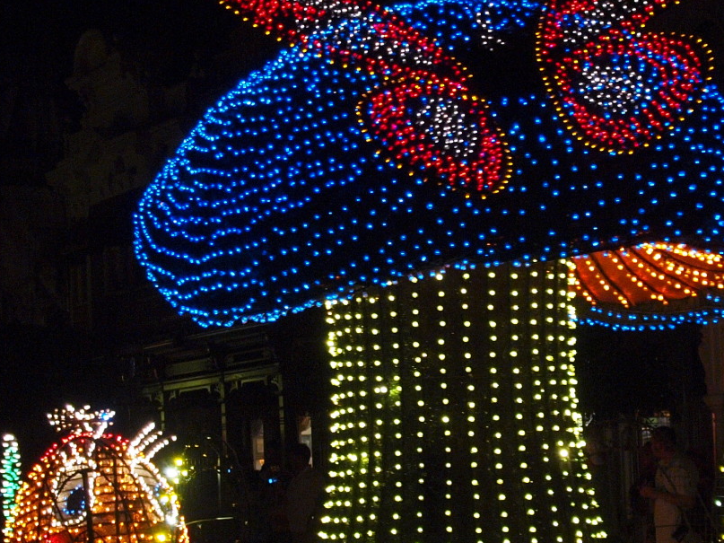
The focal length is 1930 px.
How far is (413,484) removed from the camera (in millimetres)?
8853

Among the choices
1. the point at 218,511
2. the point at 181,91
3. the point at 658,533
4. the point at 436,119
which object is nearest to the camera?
the point at 436,119

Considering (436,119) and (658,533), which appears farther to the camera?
(658,533)

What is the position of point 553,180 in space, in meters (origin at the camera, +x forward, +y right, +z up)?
(8.09, 0.80, 0.38)

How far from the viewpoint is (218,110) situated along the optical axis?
29.7ft

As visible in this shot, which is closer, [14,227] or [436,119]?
[436,119]

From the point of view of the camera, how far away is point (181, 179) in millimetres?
9050

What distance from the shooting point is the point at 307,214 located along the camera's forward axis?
8.27 metres

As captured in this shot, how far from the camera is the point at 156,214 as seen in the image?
30.2 ft

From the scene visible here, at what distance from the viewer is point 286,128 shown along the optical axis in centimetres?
852

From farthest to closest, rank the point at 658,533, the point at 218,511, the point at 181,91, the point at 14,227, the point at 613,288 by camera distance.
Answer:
1. the point at 14,227
2. the point at 181,91
3. the point at 218,511
4. the point at 658,533
5. the point at 613,288

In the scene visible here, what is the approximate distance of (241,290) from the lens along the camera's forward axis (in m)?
8.63

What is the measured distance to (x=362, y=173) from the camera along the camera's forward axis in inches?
323

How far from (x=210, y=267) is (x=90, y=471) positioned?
3840 mm

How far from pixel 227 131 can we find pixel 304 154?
1.81ft

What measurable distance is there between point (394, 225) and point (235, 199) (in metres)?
0.87

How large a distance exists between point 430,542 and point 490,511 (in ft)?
1.01

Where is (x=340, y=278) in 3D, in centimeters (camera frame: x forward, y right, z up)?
(825, -9, -3)

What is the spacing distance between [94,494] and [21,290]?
96.3 ft

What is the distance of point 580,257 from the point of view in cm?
931

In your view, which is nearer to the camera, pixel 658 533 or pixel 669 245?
pixel 669 245

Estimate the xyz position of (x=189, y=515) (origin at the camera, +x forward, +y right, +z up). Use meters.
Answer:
(23.15, -2.05, -2.91)

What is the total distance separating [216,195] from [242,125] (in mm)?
336
